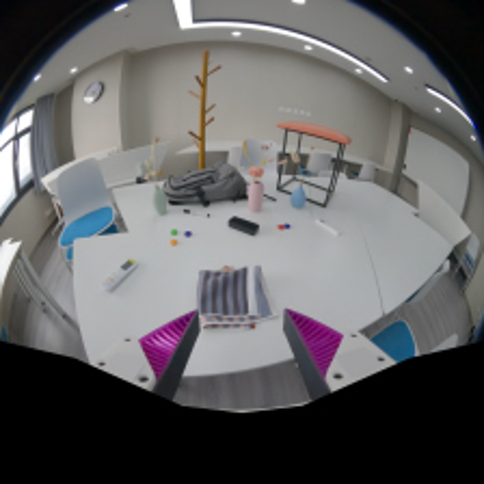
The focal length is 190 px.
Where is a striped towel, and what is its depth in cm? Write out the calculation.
Position in the image: (238, 299)
Edge pixels: (197, 302), (266, 295)
Apparent span = √((266 − 197)² + (302 − 295)²) = 69 px
Actual span ≈ 20.0 cm
Distance = focal length × actual span / apparent span = 190 × 20.0 / 69 = 55.1 cm
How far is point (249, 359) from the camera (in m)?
0.394
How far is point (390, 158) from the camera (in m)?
3.125
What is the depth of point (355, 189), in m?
1.468
